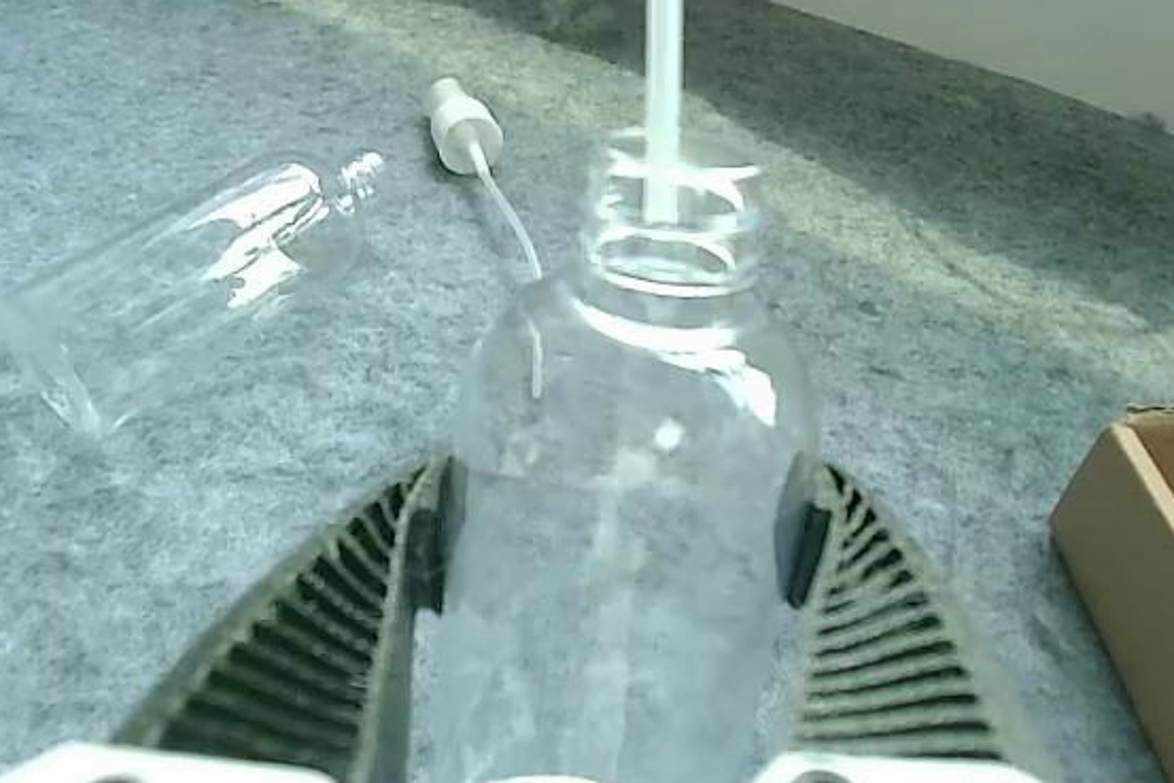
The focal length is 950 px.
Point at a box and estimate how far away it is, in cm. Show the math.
Position in the image: (1162, 573)
Edges: (1147, 408), (1147, 737)
Apparent size = 737 - 408 = 329 px
Physical size ≈ 7.2 cm
Depth = focal length · physical size / apparent size = 950 · 7.2 / 329 = 20.8 cm
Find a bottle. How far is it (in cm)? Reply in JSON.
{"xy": [620, 470], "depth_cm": 11.1}
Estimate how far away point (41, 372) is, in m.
0.255
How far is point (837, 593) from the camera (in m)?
0.103
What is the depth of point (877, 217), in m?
0.341
